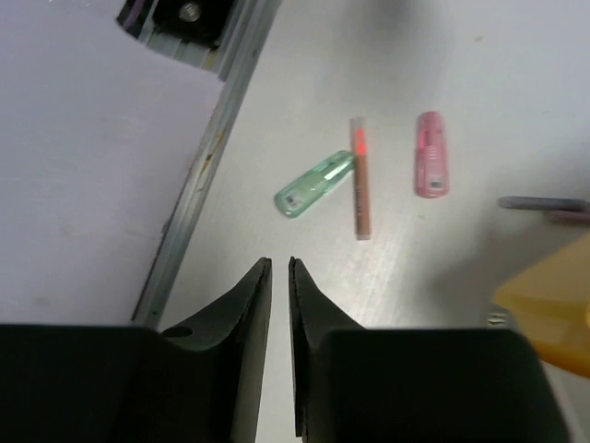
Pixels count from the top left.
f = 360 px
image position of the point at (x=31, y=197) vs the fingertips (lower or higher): Higher.
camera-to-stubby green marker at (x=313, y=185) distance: 34.4 cm.
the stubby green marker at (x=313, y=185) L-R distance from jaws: 2.3 cm to the right.
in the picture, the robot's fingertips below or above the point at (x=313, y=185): Below.
